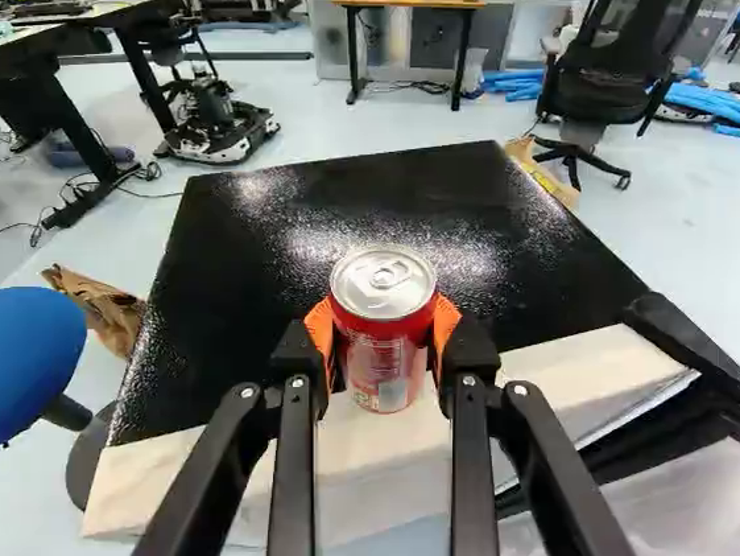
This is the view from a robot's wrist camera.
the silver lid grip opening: 5.5 centimetres.
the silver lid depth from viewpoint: 16.4 centimetres.
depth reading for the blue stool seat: 51.0 centimetres.
